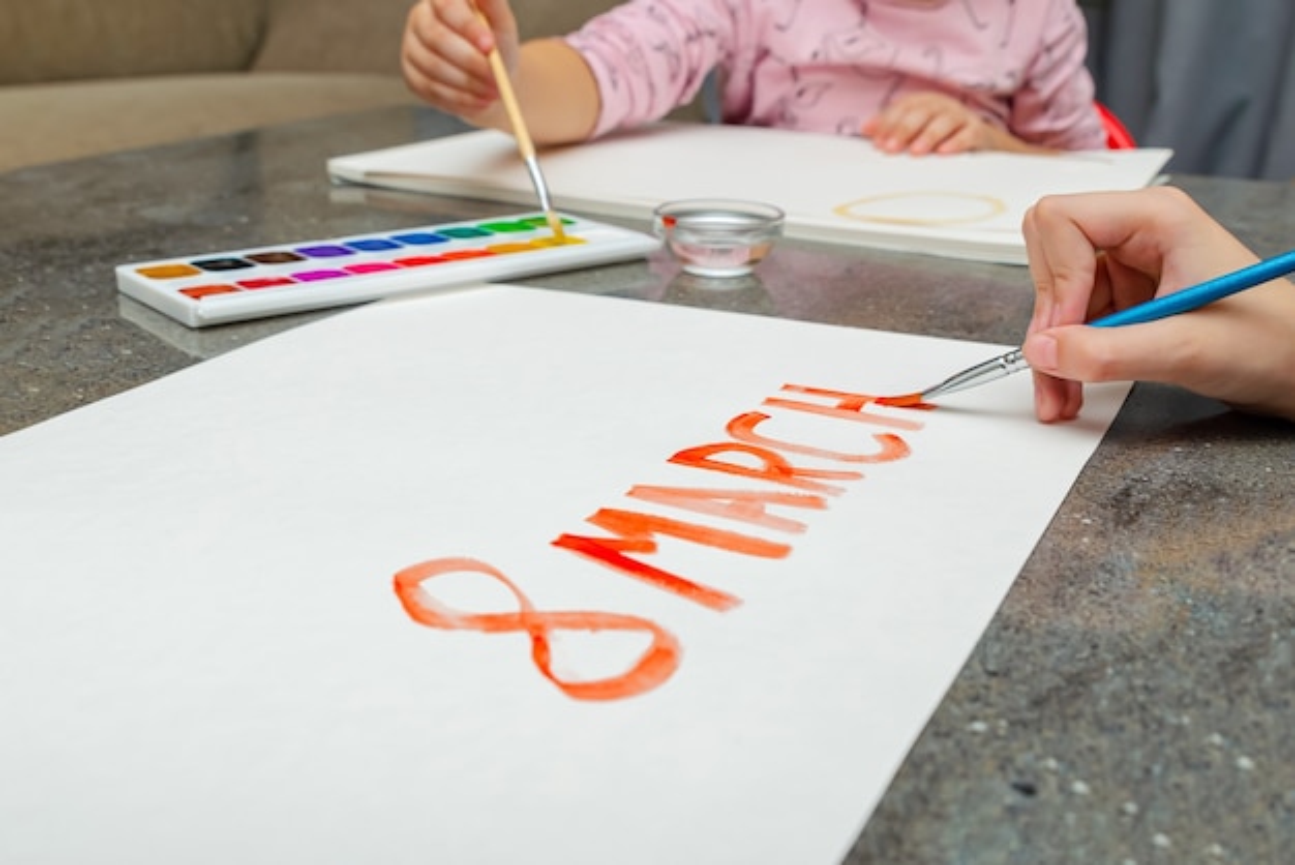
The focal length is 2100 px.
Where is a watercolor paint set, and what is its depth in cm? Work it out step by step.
Location: (373, 267)
Opposite edges: (125, 292), (658, 239)
Span in the image = √((658 − 125)² + (292 − 239)²) = 536 px
True span ≈ 20.5 cm
Distance = focal length × true span / span in the image = 2100 × 20.5 / 536 = 80.3 cm
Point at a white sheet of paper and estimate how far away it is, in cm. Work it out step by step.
Location: (774, 179)
Opposite edges: (327, 166), (1153, 179)
Span in the image = √((1153 − 327)² + (179 − 166)²) = 826 px
True span ≈ 38.4 cm
Distance = focal length × true span / span in the image = 2100 × 38.4 / 826 = 97.6 cm
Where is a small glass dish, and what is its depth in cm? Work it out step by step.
Location: (718, 234)
Opposite edges: (652, 228), (778, 236)
Span in the image = √((778 − 652)² + (236 − 228)²) = 126 px
True span ≈ 5.1 cm
Distance = focal length × true span / span in the image = 2100 × 5.1 / 126 = 85.0 cm
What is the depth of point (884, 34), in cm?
120.2
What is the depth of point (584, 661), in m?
0.54
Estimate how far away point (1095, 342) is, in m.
0.66
